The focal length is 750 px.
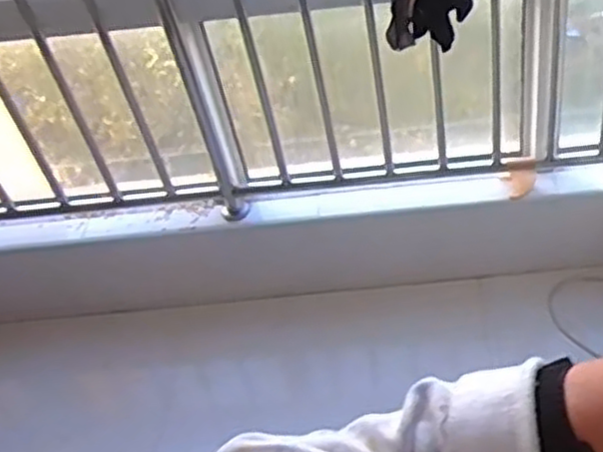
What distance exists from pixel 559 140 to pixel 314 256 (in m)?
0.676

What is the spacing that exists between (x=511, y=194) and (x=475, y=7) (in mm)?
506

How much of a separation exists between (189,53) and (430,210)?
677 millimetres

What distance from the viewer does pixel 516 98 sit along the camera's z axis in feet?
5.396

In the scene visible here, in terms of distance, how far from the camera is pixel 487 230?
182.3 cm

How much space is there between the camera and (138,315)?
1917 mm

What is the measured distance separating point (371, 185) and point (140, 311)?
63.5 cm

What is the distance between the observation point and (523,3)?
148.3 cm

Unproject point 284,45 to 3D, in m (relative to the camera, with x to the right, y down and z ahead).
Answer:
(-0.035, -0.394, 1.621)

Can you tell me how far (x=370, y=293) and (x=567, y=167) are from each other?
58.5cm

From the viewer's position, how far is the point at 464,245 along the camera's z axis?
185.5 centimetres

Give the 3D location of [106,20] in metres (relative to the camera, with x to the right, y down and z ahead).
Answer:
(-0.390, -0.421, 1.561)

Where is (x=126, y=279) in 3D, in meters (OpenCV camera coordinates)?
(-0.405, 0.121, 1.887)

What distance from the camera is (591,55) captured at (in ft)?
5.540

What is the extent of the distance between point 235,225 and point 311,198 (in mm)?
194

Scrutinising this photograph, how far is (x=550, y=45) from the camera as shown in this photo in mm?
1543

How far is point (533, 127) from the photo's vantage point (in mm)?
1679

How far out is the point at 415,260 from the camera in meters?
1.887
